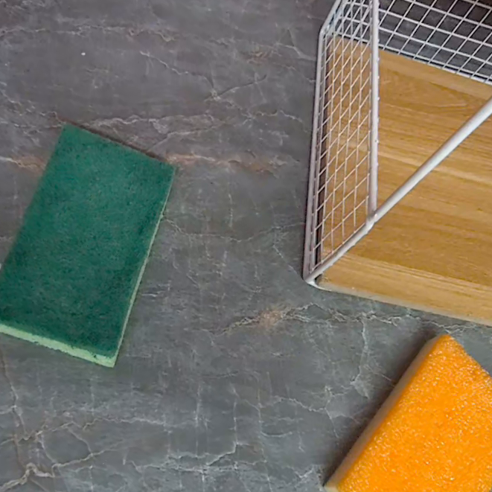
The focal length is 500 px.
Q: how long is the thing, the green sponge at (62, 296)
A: 11.5 centimeters.
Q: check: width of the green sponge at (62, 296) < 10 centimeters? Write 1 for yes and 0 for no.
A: 1
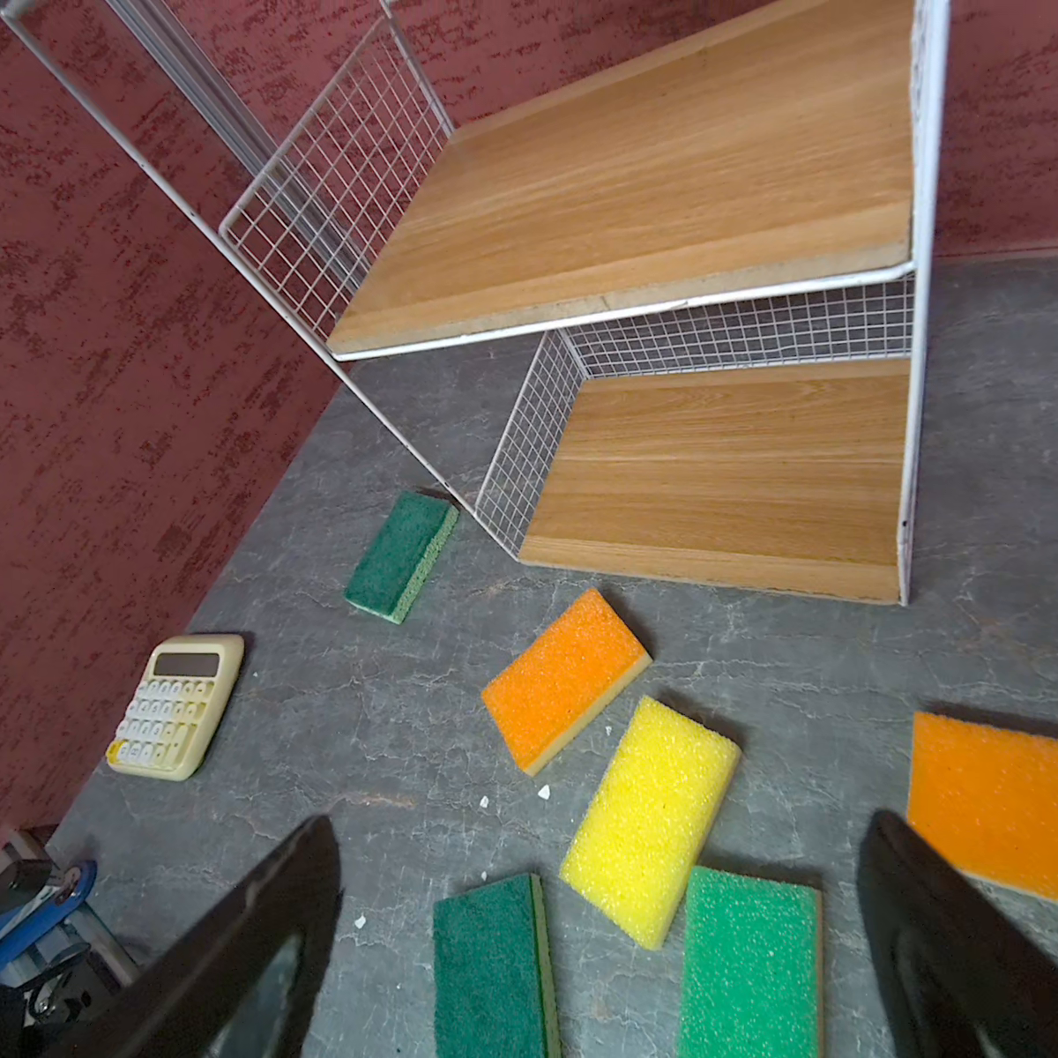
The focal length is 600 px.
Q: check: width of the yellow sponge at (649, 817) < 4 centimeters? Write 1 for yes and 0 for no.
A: 0
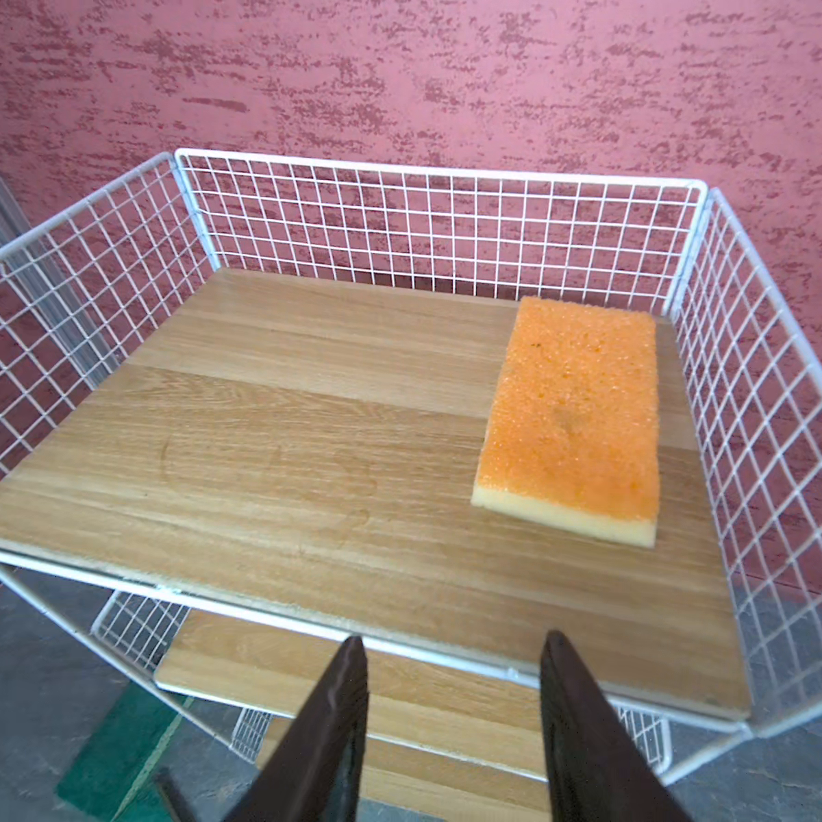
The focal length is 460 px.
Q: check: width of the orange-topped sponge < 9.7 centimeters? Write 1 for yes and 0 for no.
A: 1
